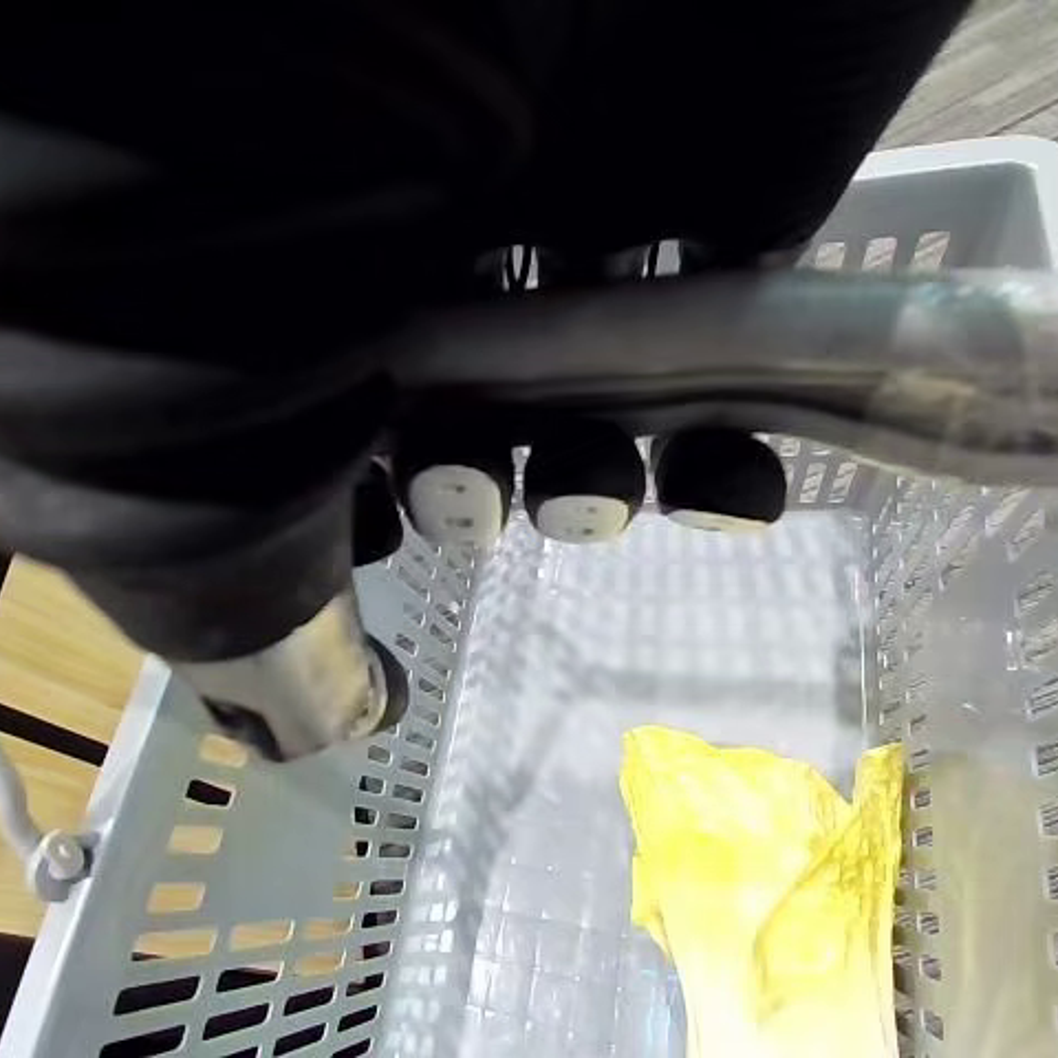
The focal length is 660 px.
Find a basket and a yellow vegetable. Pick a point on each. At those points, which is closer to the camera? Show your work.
Basket: at (413, 891), depth ≈ 31.9 cm
Yellow vegetable: at (785, 935), depth ≈ 23.8 cm
Comparison: 23.8 < 31.9
Closer to the camera: yellow vegetable
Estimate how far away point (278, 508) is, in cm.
6.1
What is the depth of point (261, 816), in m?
0.234
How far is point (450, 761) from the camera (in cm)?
34.3
